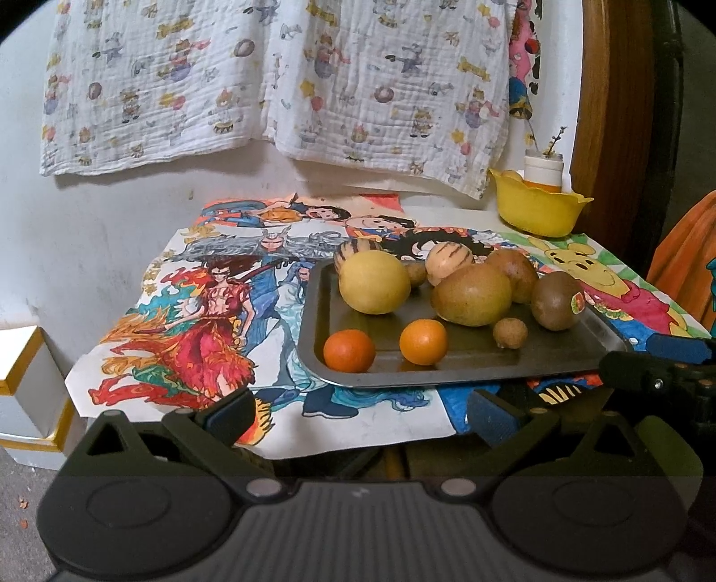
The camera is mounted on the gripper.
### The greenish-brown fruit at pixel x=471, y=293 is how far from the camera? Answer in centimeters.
I'd say 26.1 cm.

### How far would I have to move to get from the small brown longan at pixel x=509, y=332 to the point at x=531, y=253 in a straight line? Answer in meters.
About 0.307 m, straight-line.

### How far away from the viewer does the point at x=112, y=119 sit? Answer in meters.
The point at x=112, y=119 sits about 0.406 m away.

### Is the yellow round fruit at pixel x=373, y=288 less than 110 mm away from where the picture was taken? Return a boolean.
false

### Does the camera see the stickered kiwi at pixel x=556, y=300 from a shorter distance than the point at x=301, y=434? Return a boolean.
false

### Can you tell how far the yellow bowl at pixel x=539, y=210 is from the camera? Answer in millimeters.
518 mm.

